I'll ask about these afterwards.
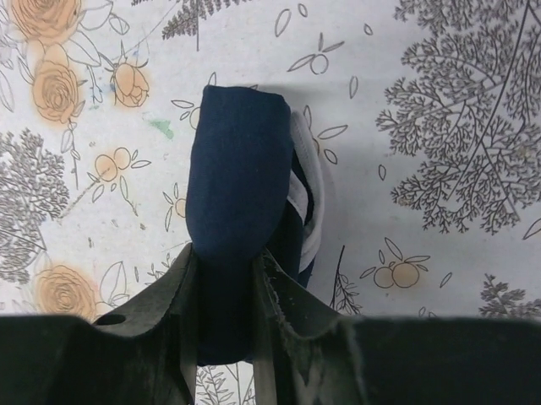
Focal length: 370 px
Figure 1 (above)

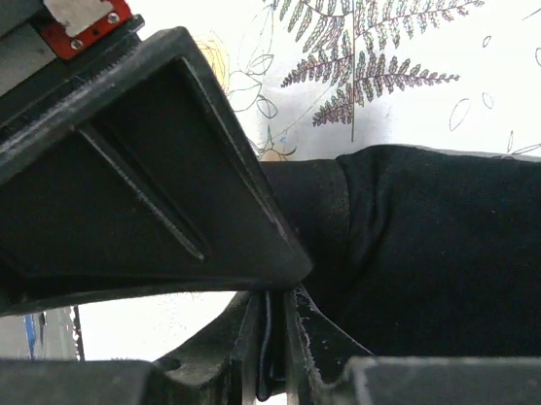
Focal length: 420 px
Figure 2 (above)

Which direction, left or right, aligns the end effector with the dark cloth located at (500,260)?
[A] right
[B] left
A
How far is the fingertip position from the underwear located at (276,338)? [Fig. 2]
1.8cm
